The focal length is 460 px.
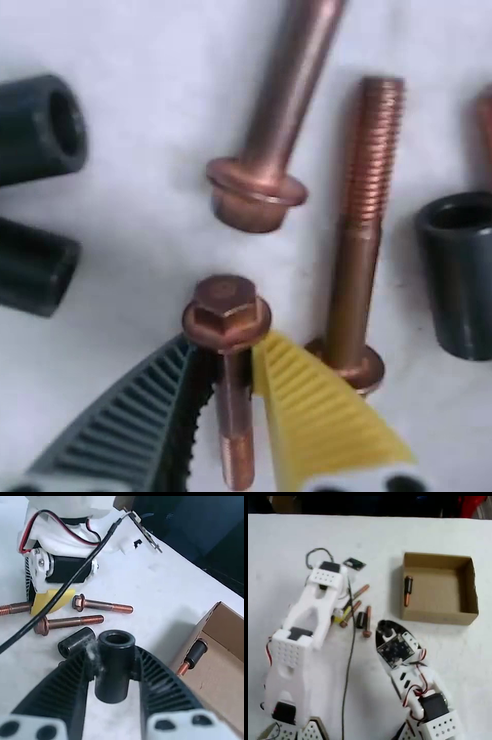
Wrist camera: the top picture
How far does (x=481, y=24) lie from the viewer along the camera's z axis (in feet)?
0.268

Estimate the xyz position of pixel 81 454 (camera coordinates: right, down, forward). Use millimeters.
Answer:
(-30, 38, 84)

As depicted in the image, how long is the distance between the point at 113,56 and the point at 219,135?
0.079 ft

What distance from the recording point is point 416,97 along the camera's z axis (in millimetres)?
88

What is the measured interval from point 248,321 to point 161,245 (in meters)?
0.026

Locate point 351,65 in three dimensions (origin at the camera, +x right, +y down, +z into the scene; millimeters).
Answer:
(19, -33, 86)

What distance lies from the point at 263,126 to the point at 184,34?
21 mm

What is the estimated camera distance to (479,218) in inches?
3.82

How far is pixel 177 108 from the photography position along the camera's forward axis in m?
0.090

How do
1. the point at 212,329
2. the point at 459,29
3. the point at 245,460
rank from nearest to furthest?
the point at 459,29, the point at 212,329, the point at 245,460

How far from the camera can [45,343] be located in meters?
0.121

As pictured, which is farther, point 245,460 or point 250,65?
point 245,460

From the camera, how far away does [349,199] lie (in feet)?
0.315

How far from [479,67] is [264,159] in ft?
0.141

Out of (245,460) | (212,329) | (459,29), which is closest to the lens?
(459,29)

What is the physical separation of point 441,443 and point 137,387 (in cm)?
9.8

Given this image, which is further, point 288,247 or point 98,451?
point 288,247

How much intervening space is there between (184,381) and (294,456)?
3.0 cm

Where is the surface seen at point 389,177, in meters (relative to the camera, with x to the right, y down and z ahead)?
(0.029, -0.014, 0.093)

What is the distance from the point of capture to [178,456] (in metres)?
0.090

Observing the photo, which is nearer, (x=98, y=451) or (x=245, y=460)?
(x=98, y=451)

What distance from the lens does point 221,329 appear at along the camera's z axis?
0.338 ft

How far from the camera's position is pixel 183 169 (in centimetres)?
9.6
